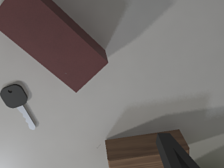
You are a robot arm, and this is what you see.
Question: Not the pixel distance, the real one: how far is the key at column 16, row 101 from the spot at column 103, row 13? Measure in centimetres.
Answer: 11.9 cm

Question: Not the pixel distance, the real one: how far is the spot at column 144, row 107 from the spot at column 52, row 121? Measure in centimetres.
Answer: 9.7 cm

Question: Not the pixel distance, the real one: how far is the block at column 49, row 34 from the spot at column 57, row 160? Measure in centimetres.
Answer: 16.1 cm

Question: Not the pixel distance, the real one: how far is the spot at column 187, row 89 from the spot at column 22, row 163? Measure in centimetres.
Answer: 20.0 cm

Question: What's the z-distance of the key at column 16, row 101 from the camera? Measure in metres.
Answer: 0.248 m

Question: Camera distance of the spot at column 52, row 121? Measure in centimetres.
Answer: 26.7 cm

